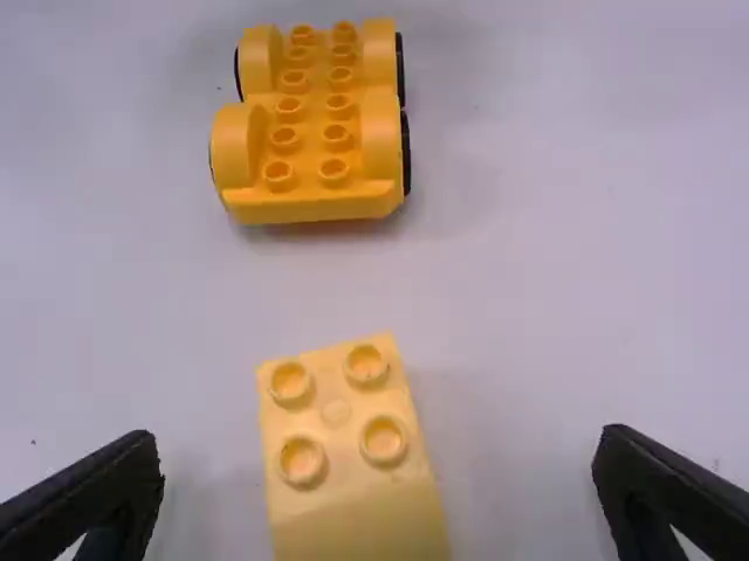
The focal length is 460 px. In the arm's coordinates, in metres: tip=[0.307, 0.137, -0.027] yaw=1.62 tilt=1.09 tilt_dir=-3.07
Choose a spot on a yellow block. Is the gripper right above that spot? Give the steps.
Yellow block: pixel (352, 493)
Going straight down, the gripper lands at: (379, 453)
Error right in the picture ≈ -0.004 m
Error up in the picture ≈ -0.009 m
Picture right, in the arm's axes = (cos(yaw), sin(yaw)) = (cos(1.62), sin(1.62)) = (-0.049, 0.999)
Picture up, in the arm's axes = (-sin(yaw), cos(yaw)) = (-0.999, -0.049)
Move = error right · picture right + error up · picture up = -0.004 · (-0.049, 0.999) + (-0.009) · (-0.999, -0.049) = (0.009, -0.004) m
Target = tip + move = (0.307, 0.137) + (0.009, -0.004) = (0.316, 0.133) m
Distance to move = √(0.009² + (-0.004)²) = 0.010 m
Lined up (within 0.02 m)? 0.010 < 0.02, so yes
